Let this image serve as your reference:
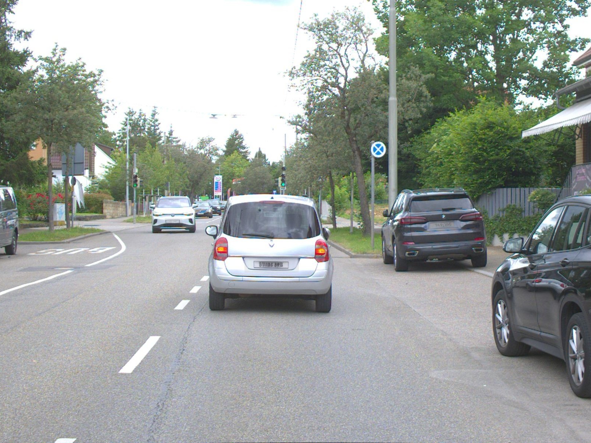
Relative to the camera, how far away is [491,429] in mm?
8423

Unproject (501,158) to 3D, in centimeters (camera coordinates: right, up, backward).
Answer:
(586, 178, -3599)

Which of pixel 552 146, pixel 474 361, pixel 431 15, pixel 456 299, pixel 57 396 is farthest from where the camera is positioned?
pixel 431 15

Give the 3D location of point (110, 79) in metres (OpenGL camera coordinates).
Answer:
(-7.77, 5.93, -53.28)

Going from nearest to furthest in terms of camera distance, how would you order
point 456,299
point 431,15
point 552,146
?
point 456,299, point 552,146, point 431,15

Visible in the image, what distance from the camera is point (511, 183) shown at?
119 ft

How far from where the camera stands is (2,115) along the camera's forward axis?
54165mm

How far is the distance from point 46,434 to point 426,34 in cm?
3886

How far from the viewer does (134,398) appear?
955cm

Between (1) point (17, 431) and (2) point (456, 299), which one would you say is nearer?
(1) point (17, 431)

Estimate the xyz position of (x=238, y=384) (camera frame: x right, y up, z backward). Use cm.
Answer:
(-46, -131, -1020)

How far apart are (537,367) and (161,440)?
4.89m

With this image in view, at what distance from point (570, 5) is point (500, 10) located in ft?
13.5

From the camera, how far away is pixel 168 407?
9.20m

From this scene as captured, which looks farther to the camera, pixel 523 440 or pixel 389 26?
pixel 389 26

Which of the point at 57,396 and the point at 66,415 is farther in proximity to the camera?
the point at 57,396

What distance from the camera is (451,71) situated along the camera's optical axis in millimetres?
45336

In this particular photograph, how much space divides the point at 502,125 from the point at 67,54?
19.4 meters

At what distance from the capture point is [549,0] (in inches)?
1823

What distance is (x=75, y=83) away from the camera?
160ft

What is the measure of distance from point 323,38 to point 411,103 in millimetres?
3653

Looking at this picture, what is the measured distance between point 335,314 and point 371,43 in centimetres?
2643

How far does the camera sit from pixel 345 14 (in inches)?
1672
